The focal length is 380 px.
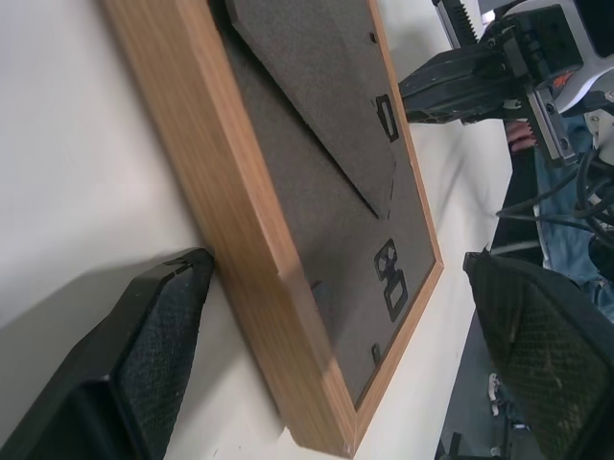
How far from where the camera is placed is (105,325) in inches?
2.53

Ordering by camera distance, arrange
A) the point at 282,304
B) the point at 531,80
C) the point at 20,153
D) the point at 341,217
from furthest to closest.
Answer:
the point at 531,80
the point at 341,217
the point at 282,304
the point at 20,153

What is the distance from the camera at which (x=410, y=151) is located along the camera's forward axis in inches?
6.82

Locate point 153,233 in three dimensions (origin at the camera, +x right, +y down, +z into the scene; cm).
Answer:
(-3.7, 0.0, 9.2)

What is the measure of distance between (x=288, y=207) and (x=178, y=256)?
3.0 cm

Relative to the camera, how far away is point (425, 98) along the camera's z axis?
0.187 meters

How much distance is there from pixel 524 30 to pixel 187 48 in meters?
0.177

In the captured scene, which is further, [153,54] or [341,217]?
[341,217]

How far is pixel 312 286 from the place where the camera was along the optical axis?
99 mm

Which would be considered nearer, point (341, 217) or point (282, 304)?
point (282, 304)

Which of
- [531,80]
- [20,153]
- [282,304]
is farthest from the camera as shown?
[531,80]

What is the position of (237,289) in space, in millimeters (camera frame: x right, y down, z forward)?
(-18, 15, 98)

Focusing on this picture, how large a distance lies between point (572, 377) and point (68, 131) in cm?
10.6

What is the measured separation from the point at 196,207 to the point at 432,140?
22.1 centimetres

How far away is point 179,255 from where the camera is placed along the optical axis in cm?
9.6

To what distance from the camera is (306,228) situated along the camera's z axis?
3.97 inches

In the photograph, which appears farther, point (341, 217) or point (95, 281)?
point (341, 217)

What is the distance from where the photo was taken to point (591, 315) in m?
0.065

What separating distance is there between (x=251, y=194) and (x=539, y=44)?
0.584ft

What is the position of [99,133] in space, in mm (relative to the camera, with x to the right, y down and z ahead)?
(-46, -22, 83)

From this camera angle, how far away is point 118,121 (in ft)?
0.286

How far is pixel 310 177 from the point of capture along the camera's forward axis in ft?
0.342
